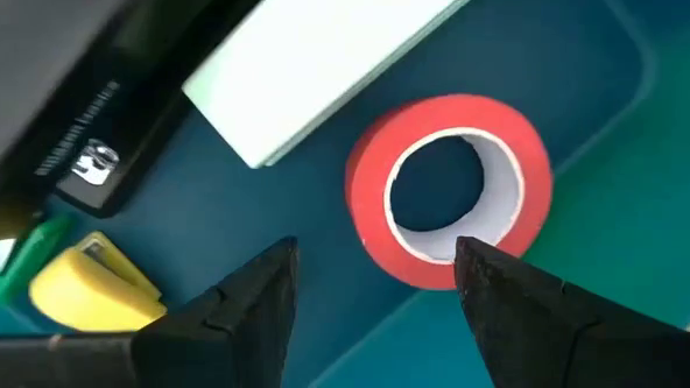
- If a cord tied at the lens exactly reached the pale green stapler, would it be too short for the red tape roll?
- Yes
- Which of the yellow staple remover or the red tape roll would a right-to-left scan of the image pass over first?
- The red tape roll
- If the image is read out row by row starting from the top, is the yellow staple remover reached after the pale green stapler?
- Yes
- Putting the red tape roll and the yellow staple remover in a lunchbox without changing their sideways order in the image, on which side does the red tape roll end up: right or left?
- Right
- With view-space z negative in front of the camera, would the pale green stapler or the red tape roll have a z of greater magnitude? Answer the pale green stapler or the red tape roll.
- The red tape roll
